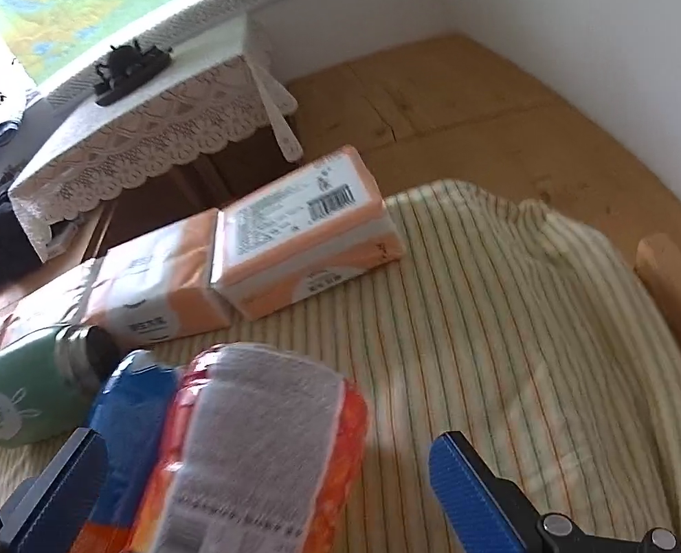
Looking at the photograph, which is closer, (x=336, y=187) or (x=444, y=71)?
(x=336, y=187)

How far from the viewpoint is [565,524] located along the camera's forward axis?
0.213 feet

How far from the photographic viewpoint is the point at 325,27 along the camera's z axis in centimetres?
136.7

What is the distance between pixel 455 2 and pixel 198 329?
4.976 feet

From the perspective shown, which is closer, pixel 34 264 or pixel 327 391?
pixel 327 391

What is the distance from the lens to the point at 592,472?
0.153 metres

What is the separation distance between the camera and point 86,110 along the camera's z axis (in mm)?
1073

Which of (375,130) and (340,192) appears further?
(375,130)

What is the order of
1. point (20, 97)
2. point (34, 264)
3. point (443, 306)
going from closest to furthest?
1. point (443, 306)
2. point (34, 264)
3. point (20, 97)

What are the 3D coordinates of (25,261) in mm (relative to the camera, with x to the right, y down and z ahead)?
(-1063, -76, 1158)

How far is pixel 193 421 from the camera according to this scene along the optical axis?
14.3 centimetres

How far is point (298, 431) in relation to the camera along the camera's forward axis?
0.142 metres

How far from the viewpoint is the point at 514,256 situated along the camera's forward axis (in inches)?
10.08

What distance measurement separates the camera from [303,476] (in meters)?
0.134

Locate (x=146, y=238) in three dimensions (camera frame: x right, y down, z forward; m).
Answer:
(-0.157, -0.034, 0.321)

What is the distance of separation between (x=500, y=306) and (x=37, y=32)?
5.733ft

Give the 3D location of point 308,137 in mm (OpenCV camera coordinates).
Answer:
(-78, -380, 1111)

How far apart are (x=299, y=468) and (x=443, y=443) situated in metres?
0.058

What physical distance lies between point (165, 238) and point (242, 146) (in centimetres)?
81.4

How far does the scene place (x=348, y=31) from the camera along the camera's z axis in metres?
1.390

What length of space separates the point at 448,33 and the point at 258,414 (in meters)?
1.701

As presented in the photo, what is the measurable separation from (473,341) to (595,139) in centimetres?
84.4

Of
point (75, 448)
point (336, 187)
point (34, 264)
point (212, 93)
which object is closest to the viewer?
point (75, 448)
